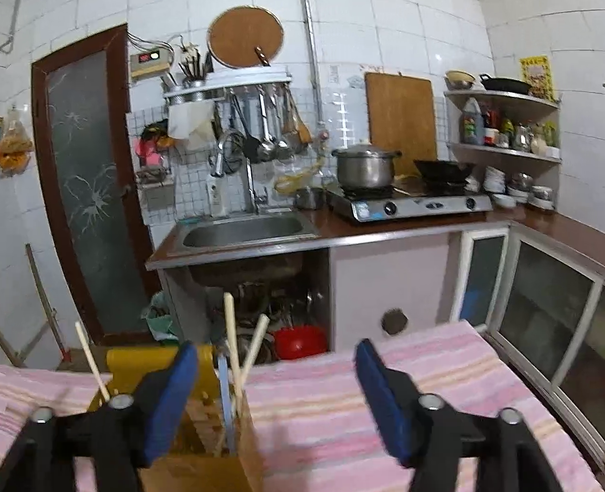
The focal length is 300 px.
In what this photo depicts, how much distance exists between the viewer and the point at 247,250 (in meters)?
0.911

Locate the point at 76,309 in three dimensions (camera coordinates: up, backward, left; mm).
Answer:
(-383, -1435, 1423)

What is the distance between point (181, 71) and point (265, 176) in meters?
0.679

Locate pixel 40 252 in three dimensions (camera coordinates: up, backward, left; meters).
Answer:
(-0.007, -1.259, 1.574)

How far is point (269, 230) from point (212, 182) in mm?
441

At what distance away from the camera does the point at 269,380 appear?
1.244 feet

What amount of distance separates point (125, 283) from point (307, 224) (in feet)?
3.690

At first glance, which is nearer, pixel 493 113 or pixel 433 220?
pixel 433 220

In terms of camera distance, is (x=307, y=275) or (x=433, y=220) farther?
(x=307, y=275)

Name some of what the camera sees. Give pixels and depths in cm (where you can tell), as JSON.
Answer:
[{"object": "striped counter", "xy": [369, 430]}, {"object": "yellow holder", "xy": [202, 473], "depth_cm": 16.3}]

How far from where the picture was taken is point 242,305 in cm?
130.9

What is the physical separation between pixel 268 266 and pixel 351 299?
33.7 cm

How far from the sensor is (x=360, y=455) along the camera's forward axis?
0.261 m

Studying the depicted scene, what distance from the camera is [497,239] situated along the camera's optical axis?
1.143m

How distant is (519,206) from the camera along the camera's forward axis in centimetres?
135.7

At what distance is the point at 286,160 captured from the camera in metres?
1.377

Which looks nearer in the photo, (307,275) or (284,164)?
(307,275)

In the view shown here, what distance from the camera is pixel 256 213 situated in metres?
1.364
